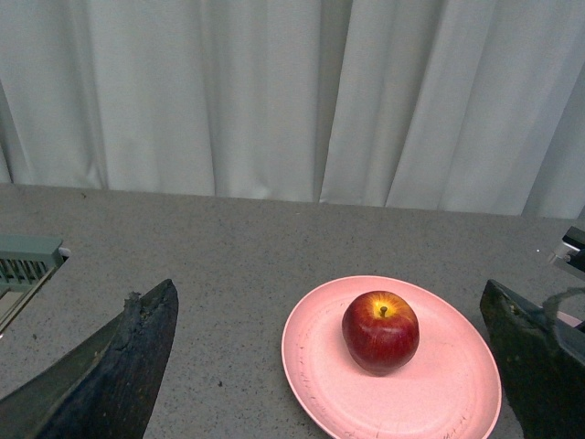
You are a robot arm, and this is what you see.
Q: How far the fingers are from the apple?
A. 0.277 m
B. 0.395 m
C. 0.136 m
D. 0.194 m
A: A
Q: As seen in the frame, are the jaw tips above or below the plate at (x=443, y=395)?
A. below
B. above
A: B
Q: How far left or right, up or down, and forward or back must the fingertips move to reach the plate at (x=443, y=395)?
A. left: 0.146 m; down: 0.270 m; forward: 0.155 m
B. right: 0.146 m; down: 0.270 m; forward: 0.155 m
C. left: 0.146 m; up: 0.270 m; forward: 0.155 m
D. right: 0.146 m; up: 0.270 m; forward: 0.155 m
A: B
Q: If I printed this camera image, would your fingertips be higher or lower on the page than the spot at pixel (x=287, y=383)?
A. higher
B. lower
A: A
